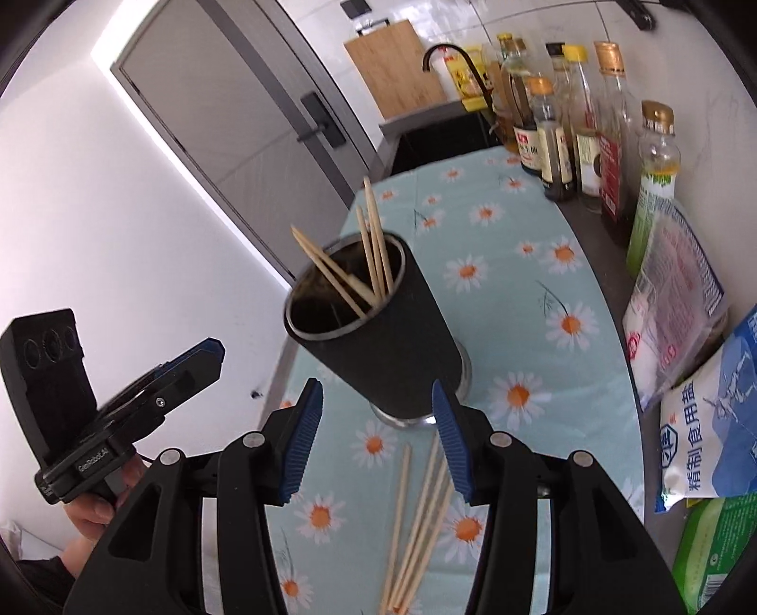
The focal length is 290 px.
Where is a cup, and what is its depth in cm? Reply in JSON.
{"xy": [379, 341], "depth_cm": 18.2}
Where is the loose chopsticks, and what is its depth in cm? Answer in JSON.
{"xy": [419, 518], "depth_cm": 21.5}
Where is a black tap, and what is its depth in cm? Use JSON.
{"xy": [477, 76], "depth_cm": 64.0}
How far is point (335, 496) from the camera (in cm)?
26.5
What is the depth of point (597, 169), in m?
0.26
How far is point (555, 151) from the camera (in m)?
0.31
